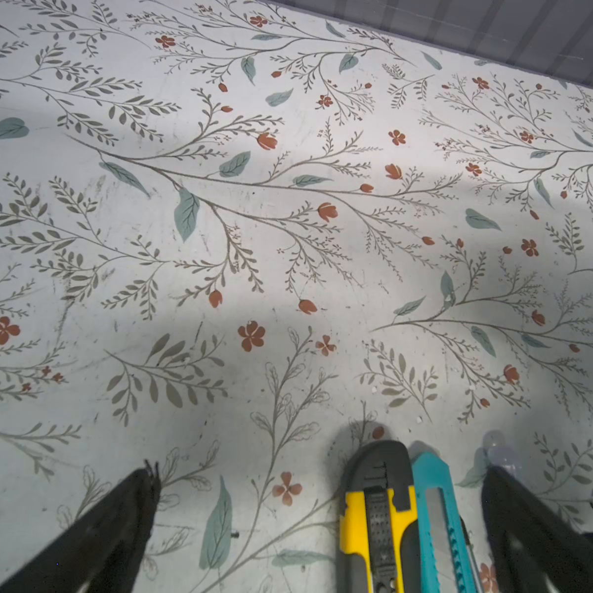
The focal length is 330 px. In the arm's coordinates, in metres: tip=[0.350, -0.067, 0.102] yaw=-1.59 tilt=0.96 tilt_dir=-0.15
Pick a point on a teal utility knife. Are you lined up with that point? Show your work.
Teal utility knife: at (446, 561)
Going straight down, the gripper lands at: (282, 486)
Offset right in the image ≈ 0.088 m
Offset up in the image ≈ -0.033 m
Image right, in the arm's axes = (cos(yaw), sin(yaw)) = (cos(-1.59), sin(-1.59)) = (-0.019, -1.000)
Image up, in the arm's axes = (-sin(yaw), cos(yaw)) = (1.000, -0.019)
Move = offset right × image right + offset up × image up = 0.088 × (-0.019, -1.000) + (-0.033) × (1.000, -0.019) = (-0.035, -0.087) m
Target = tip + move = (0.350, -0.067) + (-0.035, -0.087) = (0.315, -0.154) m
Length of the move = √((-0.035)² + (-0.087)²) = 0.094 m
Lined up (within 0.02 m)? 0.094 ≥ 0.02, so no
